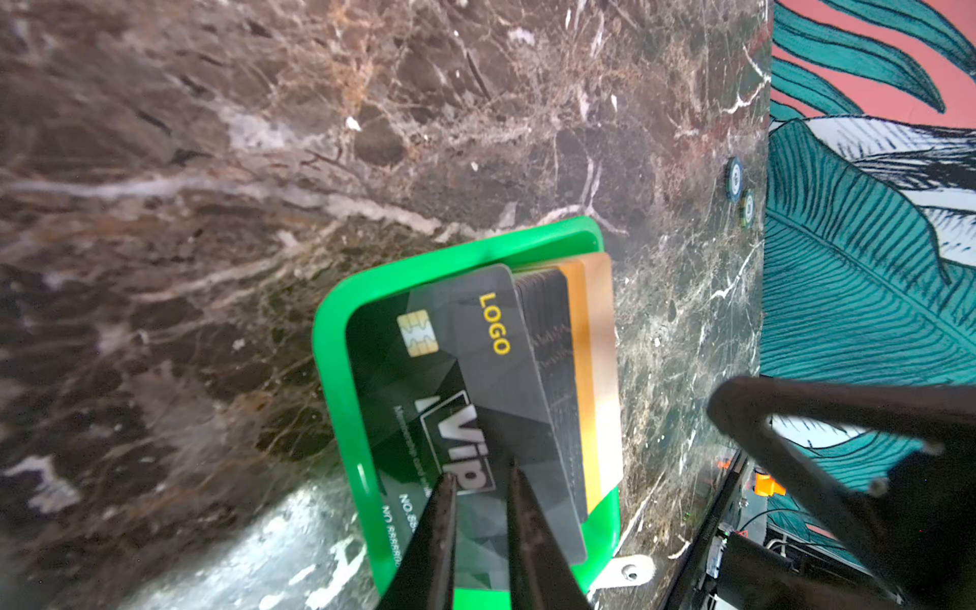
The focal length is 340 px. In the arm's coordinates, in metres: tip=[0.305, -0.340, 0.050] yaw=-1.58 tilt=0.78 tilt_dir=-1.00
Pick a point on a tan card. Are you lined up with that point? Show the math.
Tan card: pixel (600, 370)
Where the gripper would land, going straight down: (473, 490)
Error right in the picture ~ 0.048 m
Error up in the picture ~ 0.025 m
Picture right, in the arm's axes = (cos(yaw), sin(yaw)) = (cos(-1.58), sin(-1.58)) = (-0.009, -1.000)
Picture up, in the arm's axes = (-sin(yaw), cos(yaw)) = (1.000, -0.009)
Move = error right * picture right + error up * picture up = 0.048 * (-0.009, -1.000) + 0.025 * (1.000, -0.009) = (0.025, -0.048) m
New position = tip + move = (0.305, -0.340) + (0.025, -0.048) = (0.330, -0.388) m
Distance to move = sqrt(0.025**2 + (-0.048)**2) = 0.054 m
Lined up (within 0.02 m)? 0.054 >= 0.02, so no
